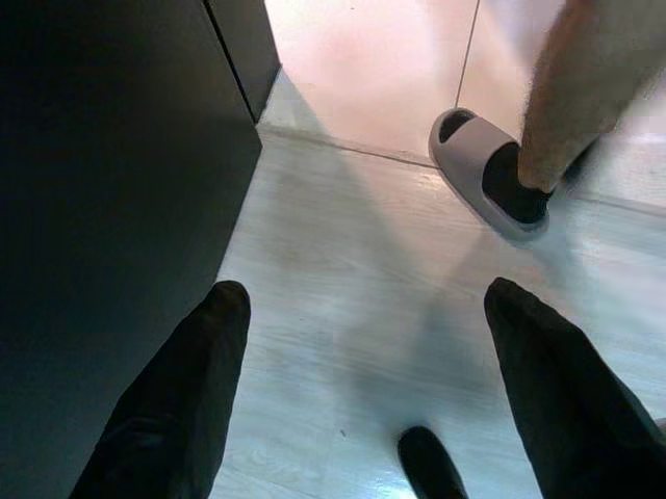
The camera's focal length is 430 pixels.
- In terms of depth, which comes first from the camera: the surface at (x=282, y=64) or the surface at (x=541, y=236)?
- the surface at (x=541, y=236)
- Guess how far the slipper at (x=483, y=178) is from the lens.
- 659 mm
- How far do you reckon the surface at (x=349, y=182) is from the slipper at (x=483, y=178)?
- 223 mm
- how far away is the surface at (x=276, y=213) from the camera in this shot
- 737 mm
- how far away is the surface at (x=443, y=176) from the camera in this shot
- 735 mm
